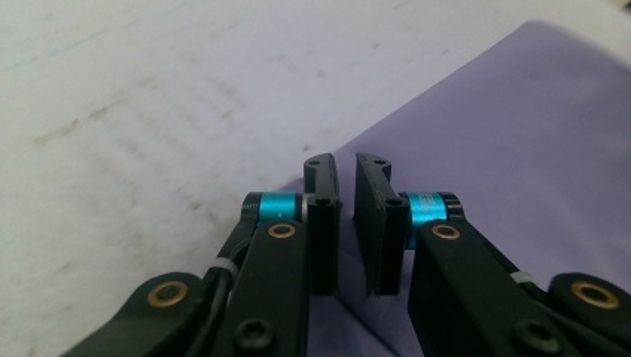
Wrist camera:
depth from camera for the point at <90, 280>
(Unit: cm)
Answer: 9.4 centimetres
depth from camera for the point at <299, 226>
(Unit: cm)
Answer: 7.5 centimetres
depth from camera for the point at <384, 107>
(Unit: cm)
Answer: 15.3 centimetres
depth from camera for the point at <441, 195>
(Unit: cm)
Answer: 8.8 centimetres
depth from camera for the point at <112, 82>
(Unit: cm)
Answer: 13.1 centimetres
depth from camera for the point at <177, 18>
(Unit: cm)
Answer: 15.8 centimetres
